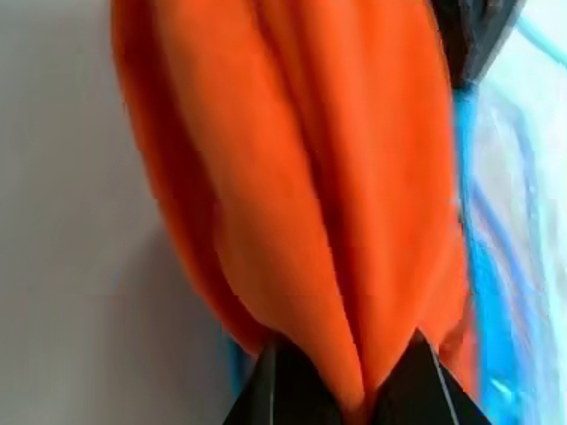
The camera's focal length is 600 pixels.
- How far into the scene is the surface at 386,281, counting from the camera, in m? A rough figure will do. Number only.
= 0.07
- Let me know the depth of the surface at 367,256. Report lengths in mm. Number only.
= 69
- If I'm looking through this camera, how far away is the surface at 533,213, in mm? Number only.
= 286
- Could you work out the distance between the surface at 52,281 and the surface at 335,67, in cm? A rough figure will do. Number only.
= 9
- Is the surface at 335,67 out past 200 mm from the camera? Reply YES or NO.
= NO
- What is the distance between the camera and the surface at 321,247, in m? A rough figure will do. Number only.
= 0.07
